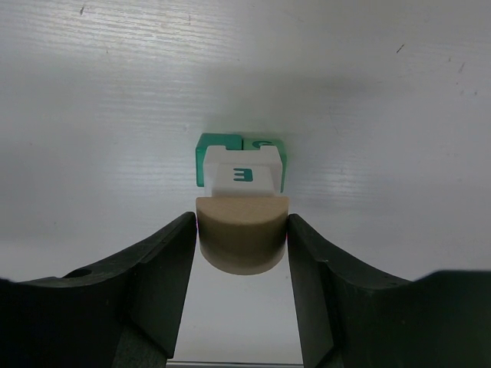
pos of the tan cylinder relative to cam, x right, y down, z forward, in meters -0.004, 0.021, 0.131
